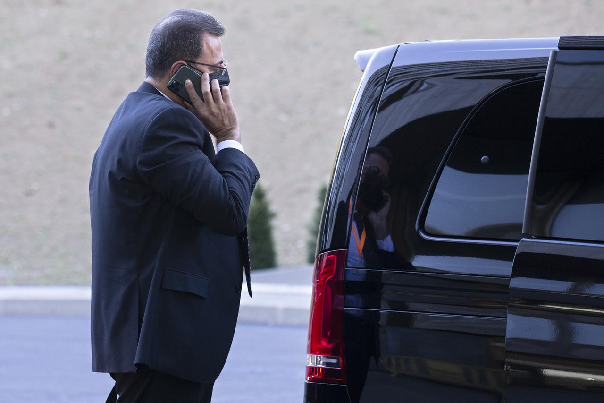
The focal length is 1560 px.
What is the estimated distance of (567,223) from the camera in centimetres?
421

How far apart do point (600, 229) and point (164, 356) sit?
1.55 meters

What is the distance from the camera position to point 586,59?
14.4 feet

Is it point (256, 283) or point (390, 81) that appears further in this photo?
point (256, 283)

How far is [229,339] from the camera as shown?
536cm

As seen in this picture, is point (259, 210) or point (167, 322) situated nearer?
point (167, 322)

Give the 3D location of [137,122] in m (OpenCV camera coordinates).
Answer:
(-0.53, -0.25, 5.02)

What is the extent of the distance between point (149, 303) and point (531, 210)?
1.37 m

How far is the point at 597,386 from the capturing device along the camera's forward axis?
12.9ft

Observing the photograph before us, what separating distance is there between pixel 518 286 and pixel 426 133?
693 millimetres

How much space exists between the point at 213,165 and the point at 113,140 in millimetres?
412

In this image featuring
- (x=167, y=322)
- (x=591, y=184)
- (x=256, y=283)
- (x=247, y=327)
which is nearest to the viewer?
(x=591, y=184)

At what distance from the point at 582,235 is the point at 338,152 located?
1073 mm

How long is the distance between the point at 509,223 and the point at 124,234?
1.37 m

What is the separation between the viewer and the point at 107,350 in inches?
203

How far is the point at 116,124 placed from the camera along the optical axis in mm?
5254

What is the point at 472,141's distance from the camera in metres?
4.52

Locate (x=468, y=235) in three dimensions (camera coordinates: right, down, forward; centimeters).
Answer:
(47, 9, 439)

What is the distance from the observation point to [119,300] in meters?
5.11

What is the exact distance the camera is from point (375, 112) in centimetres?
480

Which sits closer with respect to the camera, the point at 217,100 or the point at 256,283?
the point at 217,100

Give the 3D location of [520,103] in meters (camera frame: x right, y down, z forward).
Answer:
(0.63, -0.28, 4.52)

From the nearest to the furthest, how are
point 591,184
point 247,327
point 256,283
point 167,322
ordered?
point 591,184 < point 167,322 < point 247,327 < point 256,283
